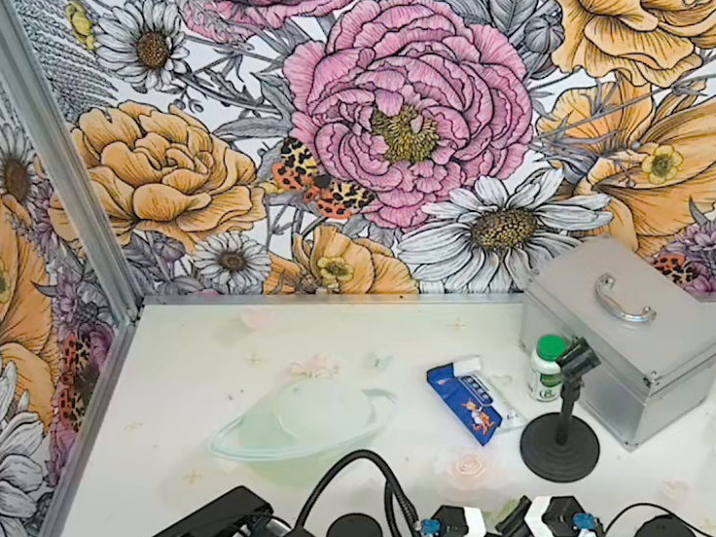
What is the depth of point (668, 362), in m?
0.956
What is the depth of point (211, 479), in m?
1.019
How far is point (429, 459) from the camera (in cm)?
104.0
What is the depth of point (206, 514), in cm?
57.0
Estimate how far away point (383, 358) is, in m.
1.152
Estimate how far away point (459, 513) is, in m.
0.742
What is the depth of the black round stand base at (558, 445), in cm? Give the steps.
Endpoints: (518, 445), (597, 445)
Real size ≈ 11.2 cm
Size in the image = 597 - 518 = 79 px
Focal length ≈ 740 px
Depth = focal length × real size / size in the image = 740 × 11.2 / 79 = 104.9 cm
